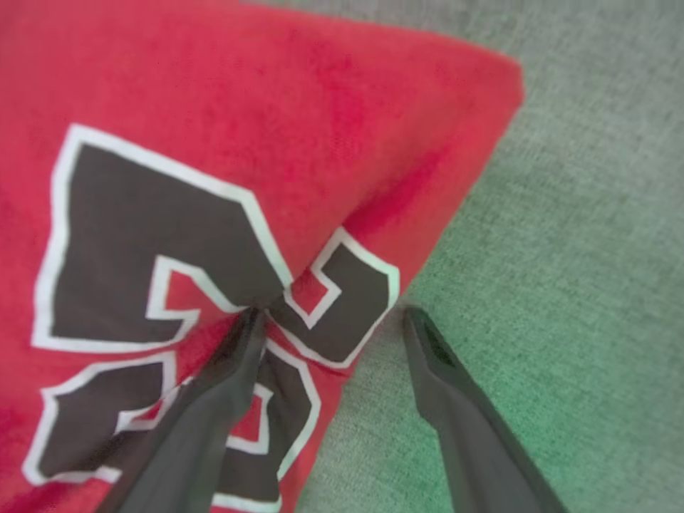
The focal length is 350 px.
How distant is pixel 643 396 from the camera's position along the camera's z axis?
0.285ft

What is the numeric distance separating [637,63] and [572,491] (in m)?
0.105

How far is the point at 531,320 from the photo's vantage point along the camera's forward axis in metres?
0.085

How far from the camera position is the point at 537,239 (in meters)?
0.081

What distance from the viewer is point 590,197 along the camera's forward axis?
7.9 centimetres

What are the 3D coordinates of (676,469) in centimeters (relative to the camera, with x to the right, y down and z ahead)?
(8.8, 5.6, 9.0)

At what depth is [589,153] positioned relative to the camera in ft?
0.253

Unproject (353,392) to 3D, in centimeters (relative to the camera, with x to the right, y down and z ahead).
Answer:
(0.3, 3.7, 9.6)

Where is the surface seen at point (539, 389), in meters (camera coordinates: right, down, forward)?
(0.049, 0.033, 0.088)

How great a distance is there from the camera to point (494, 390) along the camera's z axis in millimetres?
89

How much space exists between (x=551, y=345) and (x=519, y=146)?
0.048 m

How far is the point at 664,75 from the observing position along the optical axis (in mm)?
74

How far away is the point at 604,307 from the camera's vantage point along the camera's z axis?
0.083m

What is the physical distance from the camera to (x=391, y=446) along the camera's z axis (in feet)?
0.309

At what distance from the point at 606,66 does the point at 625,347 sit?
64 millimetres

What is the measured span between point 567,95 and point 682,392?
7.8cm

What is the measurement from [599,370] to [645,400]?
0.015m

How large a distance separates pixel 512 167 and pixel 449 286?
0.030 meters
